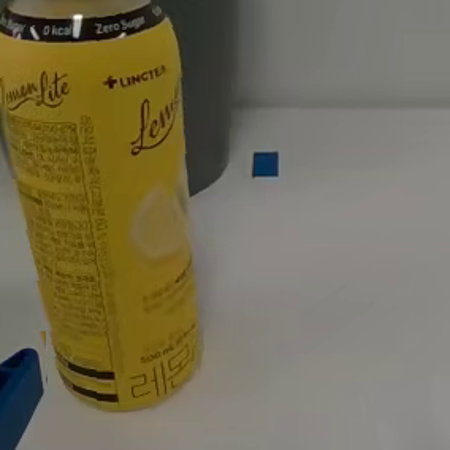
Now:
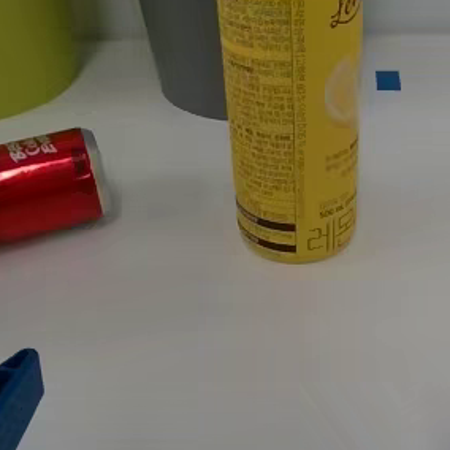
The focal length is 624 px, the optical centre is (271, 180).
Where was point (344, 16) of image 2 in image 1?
[150, 140]
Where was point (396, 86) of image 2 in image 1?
[274, 171]
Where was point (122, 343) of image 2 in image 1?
out of view
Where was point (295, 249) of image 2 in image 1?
[117, 398]
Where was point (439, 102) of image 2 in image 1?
[317, 191]
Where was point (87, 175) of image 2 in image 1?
out of view
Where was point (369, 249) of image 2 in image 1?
[211, 388]
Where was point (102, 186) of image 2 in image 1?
out of view
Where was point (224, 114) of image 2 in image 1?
hidden
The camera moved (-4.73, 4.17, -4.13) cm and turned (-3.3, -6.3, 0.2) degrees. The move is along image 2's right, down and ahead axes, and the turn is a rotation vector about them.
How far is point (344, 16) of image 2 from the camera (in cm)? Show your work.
Same point in image 1: (150, 140)
Lens distortion: small
With the camera's turn undone = (150, 140) rotated by (3.3, 6.3, -0.2) degrees = (219, 105)
Shift in x = 219 - 344 = -125 px
Pixels from centre = 219 - 271 = -52 px
Depth = (focal length × move right - pixels from centre × move ahead) / shift = (624 × (-4.73) - (-52) × (-4.13)) / (-125) = (-2951.52 - 214.76) / (-125) = -3166.28 / (-125) = 25.3 cm
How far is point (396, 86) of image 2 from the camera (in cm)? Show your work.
Same point in image 1: (274, 171)
Lens distortion: small
With the camera's turn undone = (274, 171) rotated by (3.3, 6.3, -0.2) degrees = (343, 135)
Shift in x = 343 - 396 = -53 px
Pixels from centre = 343 - 271 = 72 px
Depth = (focal length × move right - pixels from centre × move ahead) / shift = (624 × (-4.73) - 72 × (-4.13)) / (-53) = (-2951.52 - (-297.36)) / (-53) = -2654.16 / (-53) = 50.1 cm
